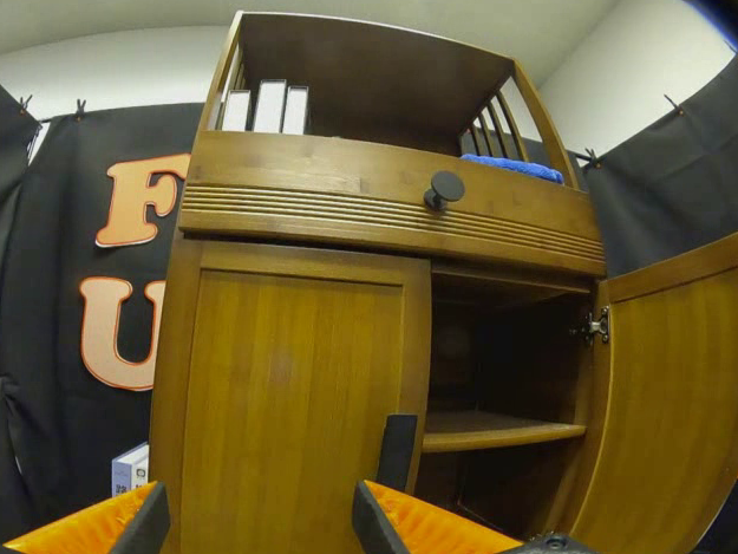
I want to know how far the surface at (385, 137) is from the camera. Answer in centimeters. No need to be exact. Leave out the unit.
93
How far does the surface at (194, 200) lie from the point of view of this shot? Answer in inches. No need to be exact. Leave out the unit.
14
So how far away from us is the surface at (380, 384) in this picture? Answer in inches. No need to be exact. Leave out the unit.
15
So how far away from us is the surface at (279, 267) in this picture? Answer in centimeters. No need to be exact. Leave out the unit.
36
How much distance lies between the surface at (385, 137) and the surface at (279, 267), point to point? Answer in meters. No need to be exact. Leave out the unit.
0.71
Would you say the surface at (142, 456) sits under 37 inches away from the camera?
yes
